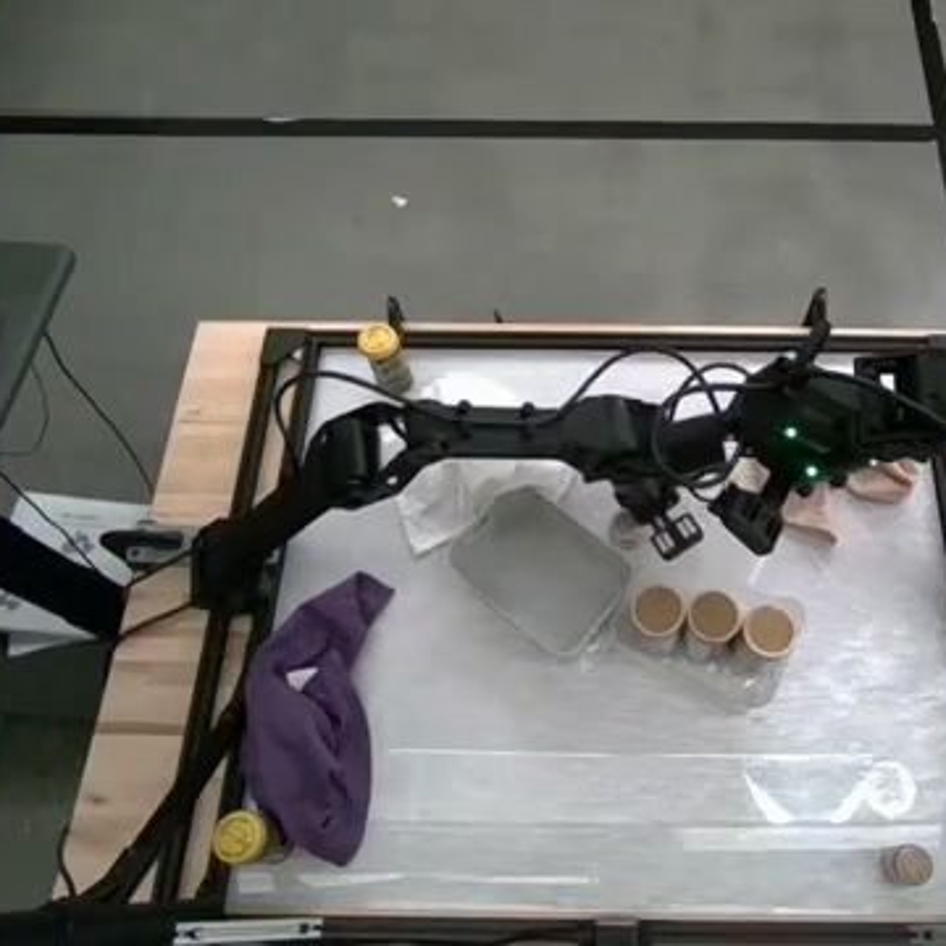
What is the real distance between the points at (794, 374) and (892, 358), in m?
0.082
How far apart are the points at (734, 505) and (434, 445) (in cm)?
26.7
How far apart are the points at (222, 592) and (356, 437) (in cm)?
29.3
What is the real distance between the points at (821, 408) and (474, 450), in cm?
31.4
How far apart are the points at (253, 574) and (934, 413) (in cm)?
71.2
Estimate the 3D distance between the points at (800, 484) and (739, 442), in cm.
7.7
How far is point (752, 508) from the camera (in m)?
0.714
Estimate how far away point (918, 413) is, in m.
0.602
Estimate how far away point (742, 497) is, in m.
0.716
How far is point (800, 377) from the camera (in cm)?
61.6
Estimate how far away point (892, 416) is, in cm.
65.5
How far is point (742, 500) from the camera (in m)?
0.714
